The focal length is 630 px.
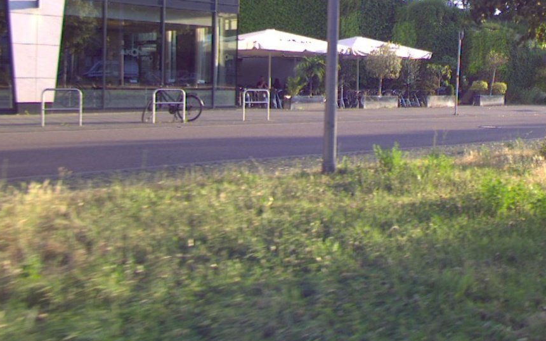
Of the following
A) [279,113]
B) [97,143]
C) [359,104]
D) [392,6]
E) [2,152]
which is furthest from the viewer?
[392,6]

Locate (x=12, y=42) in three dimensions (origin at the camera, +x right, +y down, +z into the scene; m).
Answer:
(-7.01, -3.38, 17.54)

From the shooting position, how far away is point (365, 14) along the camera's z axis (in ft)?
120

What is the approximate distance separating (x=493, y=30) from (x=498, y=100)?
6.81 metres

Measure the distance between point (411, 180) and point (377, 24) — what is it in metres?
31.4

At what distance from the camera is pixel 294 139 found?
1386 centimetres

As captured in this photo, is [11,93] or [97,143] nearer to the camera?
[97,143]

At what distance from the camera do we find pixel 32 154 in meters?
11.0

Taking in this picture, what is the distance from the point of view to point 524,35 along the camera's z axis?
9.58m

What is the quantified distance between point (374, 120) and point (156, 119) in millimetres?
6628

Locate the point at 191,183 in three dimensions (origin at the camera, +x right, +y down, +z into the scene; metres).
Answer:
(-0.89, 0.12, 7.16)

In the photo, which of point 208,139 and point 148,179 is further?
point 208,139

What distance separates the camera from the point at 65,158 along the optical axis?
1052cm

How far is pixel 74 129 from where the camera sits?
578 inches

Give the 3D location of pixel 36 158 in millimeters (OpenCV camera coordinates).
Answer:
(-3748, -223, 10564)

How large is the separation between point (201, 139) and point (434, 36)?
25972mm

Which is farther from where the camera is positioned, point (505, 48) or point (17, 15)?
point (505, 48)

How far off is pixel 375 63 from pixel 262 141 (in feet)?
46.3

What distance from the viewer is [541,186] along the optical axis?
743 centimetres

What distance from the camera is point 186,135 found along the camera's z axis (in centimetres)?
1418

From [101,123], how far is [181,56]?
928cm

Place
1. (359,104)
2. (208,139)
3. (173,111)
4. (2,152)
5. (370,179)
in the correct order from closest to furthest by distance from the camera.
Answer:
(370,179), (2,152), (208,139), (173,111), (359,104)

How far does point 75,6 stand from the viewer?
18925 millimetres
